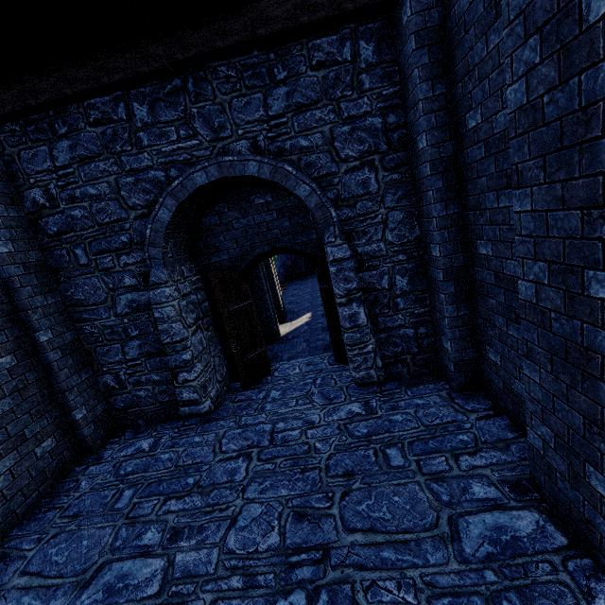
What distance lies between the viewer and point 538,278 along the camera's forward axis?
94.3 inches

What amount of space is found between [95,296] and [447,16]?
21.8ft

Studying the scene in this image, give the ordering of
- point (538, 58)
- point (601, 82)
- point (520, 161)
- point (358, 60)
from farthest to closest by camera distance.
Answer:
point (358, 60) > point (520, 161) > point (538, 58) > point (601, 82)

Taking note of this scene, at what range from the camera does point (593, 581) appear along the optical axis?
7.66 feet

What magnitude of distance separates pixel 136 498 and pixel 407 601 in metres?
3.67

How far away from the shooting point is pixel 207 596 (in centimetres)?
285

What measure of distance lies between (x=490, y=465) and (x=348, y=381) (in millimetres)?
2830

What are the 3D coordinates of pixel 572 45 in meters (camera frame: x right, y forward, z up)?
(1.53, 1.72, 1.46)

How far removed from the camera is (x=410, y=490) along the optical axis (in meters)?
3.43

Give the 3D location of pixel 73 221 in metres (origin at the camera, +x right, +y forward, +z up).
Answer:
(-3.92, 5.17, 1.38)

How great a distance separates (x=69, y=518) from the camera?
418 cm

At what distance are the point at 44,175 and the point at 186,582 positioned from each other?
241 inches

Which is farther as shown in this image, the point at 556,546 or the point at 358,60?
the point at 358,60

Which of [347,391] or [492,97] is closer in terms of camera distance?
[492,97]

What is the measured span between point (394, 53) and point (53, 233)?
20.3ft

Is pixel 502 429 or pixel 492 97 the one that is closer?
pixel 492 97

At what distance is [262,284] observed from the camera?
347 inches

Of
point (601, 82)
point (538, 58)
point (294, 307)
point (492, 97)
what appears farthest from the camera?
point (294, 307)

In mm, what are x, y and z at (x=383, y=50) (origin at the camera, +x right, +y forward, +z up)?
(1170, 4379, 3647)

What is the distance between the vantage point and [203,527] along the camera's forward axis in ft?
11.7

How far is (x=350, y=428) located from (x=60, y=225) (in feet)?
19.4

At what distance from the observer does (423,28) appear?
12.2ft

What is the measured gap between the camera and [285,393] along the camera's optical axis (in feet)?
20.0
